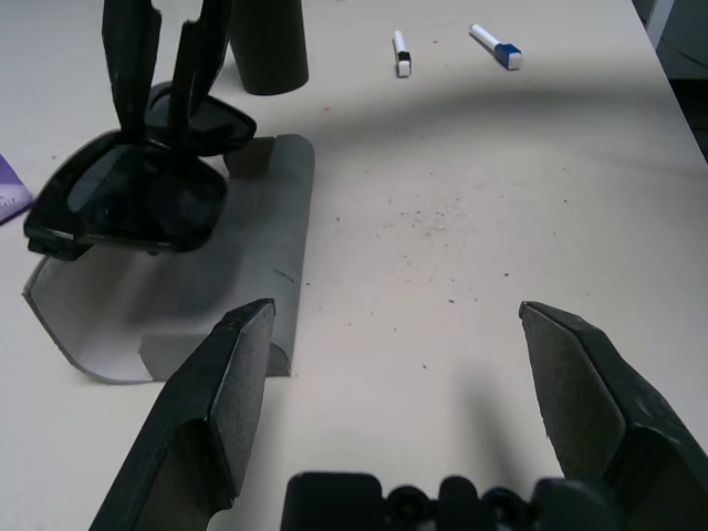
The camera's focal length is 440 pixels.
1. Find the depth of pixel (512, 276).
around 7.7 inches
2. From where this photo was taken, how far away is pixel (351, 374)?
around 6.6 inches
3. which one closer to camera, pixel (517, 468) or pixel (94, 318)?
pixel (517, 468)
